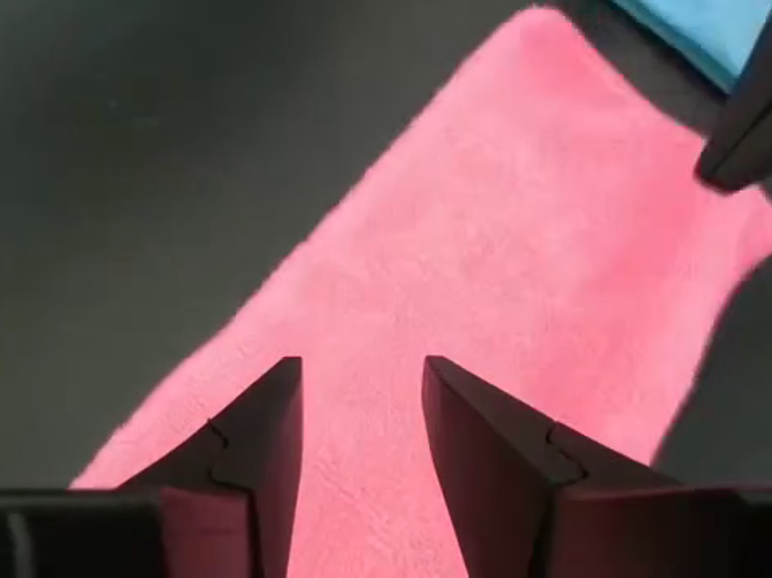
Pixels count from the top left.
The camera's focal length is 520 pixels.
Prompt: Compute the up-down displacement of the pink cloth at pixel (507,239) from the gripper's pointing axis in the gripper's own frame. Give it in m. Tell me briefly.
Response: Just 0.006 m up.

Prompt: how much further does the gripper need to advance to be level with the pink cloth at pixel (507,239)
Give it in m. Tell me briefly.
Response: About 0.101 m along the axis.

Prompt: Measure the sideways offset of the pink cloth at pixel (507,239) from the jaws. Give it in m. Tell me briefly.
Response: It comes to 0.063 m to the right.

